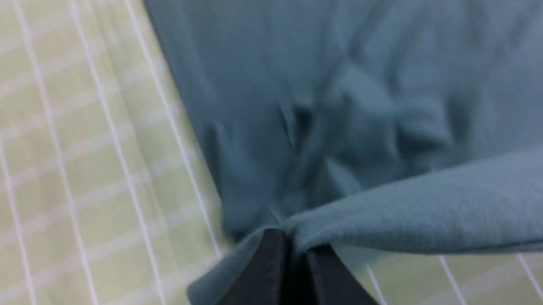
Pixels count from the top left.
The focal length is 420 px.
From the camera, how far is point column 293, row 249, in cm? Answer: 10.2 cm from the camera.
what is distance between point column 7, row 57 and point column 97, row 229
Use cm. Answer: About 18.1 cm, straight-line.
Depth-wise, point column 7, row 57 or point column 97, row 229: which comes first? Answer: Point column 97, row 229 is in front.
Report the depth value at point column 512, row 142. Use cm. Answer: Roughly 29.0 cm from the viewpoint.
19 cm — is point column 311, row 117 closer than that to the camera? (yes/no) Answer: No
